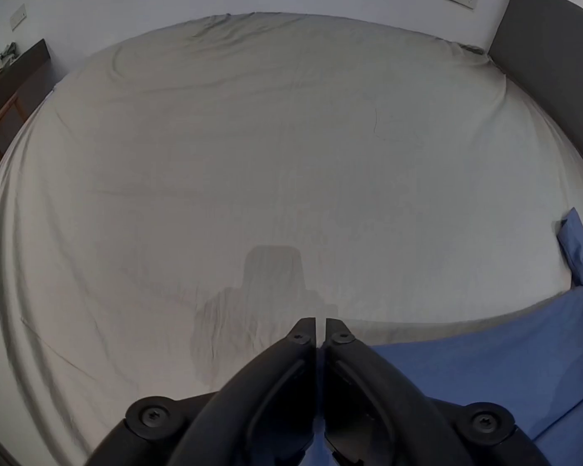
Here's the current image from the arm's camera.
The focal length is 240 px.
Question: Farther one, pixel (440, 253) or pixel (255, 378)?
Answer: pixel (440, 253)

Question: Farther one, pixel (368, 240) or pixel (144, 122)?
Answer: pixel (144, 122)

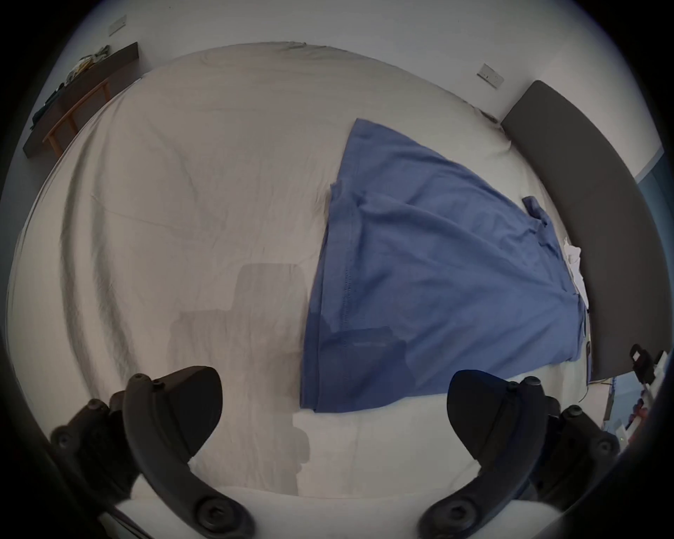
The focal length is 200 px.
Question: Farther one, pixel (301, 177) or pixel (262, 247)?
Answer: pixel (301, 177)

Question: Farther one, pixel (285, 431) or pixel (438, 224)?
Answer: pixel (438, 224)

